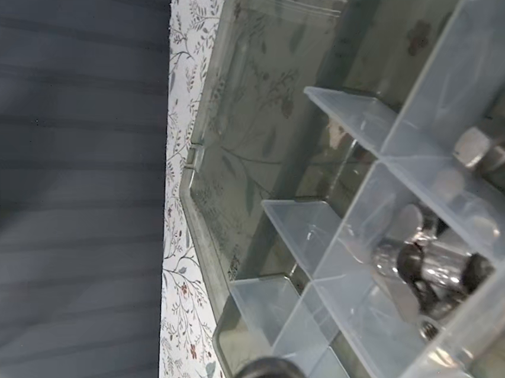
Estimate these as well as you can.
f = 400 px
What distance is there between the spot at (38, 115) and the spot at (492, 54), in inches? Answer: Roughly 21.7 in
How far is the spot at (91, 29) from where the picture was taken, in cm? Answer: Roughly 57.0 cm
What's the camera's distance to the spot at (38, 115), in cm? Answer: Roughly 54.8 cm
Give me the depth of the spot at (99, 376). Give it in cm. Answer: Roughly 65.0 cm
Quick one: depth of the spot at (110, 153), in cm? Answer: Roughly 60.6 cm
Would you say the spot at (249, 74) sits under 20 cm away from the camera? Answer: No
